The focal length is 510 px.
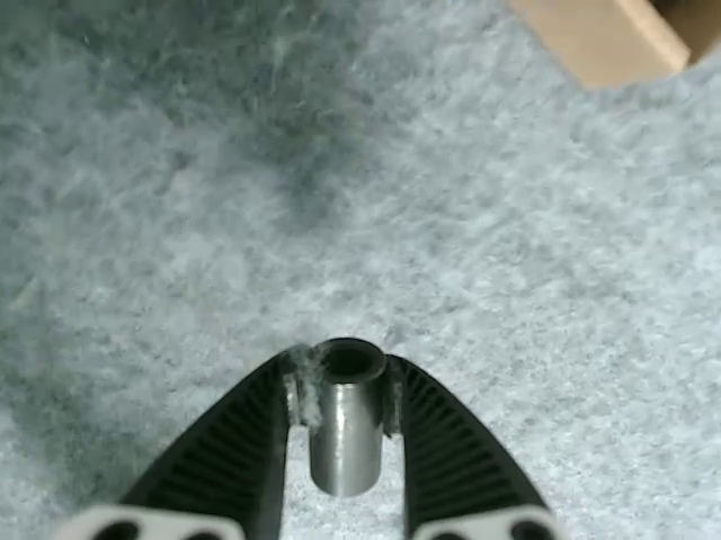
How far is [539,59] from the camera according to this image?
0.18 m

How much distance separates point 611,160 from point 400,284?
3.56 inches

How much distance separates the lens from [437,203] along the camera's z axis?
185 millimetres

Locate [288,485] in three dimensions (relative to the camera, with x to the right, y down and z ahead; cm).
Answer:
(-3.5, 8.8, 20.9)

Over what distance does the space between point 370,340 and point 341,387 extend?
0.278ft

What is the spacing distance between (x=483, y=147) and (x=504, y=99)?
18mm

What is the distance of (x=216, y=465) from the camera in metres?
0.09

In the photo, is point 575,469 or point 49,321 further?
point 575,469

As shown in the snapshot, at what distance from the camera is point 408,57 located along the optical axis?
172mm

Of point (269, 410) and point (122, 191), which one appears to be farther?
point (122, 191)

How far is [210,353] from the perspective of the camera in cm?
19.0

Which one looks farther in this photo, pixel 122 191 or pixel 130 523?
pixel 122 191

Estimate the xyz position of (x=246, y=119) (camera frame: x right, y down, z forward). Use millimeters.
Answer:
(-44, -51, 172)

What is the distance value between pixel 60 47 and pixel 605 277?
20.7cm

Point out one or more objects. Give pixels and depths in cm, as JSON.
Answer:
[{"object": "grey sleeve", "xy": [346, 432], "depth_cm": 11.6}]

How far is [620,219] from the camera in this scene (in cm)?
19.5

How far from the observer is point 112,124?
167mm

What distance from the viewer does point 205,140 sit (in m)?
0.17
